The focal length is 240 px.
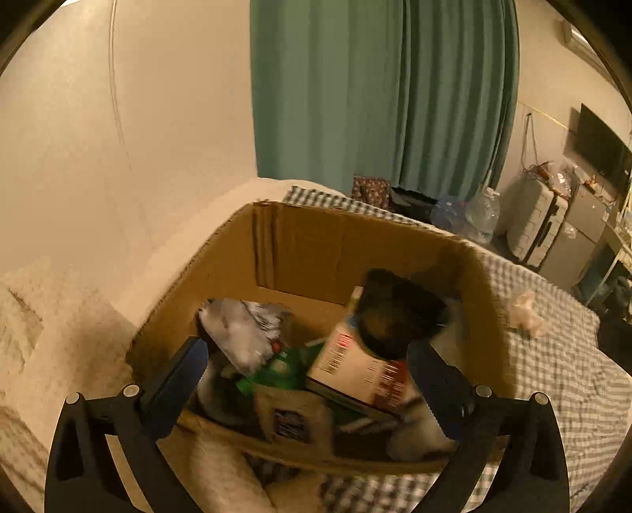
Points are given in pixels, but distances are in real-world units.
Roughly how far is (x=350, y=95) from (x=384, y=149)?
788 millimetres

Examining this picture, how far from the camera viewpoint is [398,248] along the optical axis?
229mm

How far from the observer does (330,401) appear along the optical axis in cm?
15.8

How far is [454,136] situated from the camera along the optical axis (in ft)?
4.633

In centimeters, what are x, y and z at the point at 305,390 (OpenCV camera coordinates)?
(0.0, 8.6, 16.0)

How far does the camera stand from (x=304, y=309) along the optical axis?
0.990ft

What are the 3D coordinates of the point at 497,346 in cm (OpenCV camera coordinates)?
(14.6, 5.8, 13.6)

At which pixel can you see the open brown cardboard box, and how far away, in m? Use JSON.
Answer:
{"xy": [300, 245], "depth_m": 0.264}

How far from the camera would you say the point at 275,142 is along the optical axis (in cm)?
69.1

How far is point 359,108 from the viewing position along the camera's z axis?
106.9 cm

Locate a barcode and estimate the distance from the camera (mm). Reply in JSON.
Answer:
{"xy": [334, 359], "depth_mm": 165}

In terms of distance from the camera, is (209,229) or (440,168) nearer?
(209,229)

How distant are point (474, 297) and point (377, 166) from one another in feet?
5.553

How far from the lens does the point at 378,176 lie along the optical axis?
1.721 metres

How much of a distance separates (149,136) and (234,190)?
0.247 metres

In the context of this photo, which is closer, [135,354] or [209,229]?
[135,354]

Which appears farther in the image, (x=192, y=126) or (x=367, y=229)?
(x=192, y=126)

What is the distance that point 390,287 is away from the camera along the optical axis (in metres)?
0.165

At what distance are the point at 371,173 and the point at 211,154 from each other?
140.1 cm

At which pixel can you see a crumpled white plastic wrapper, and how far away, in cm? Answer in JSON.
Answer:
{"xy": [241, 336], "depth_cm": 17.5}
